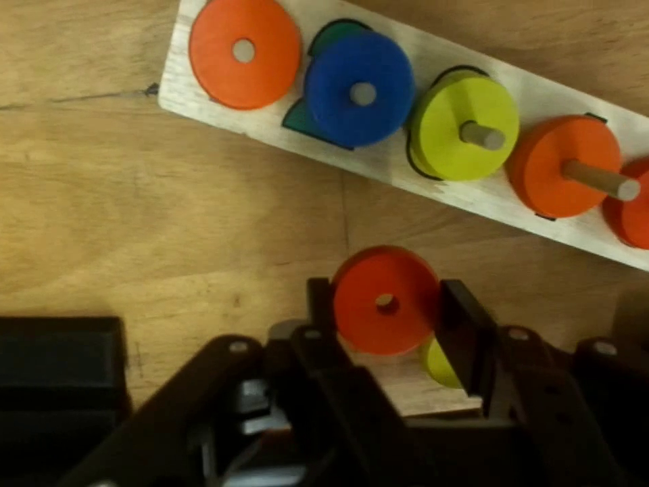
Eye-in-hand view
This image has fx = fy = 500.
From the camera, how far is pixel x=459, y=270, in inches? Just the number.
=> 8.5
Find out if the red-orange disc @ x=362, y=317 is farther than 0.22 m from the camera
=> No.
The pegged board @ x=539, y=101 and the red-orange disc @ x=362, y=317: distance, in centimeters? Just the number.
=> 10.3
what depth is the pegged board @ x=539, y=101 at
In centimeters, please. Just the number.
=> 18.5
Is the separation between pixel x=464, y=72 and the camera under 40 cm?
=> Yes.
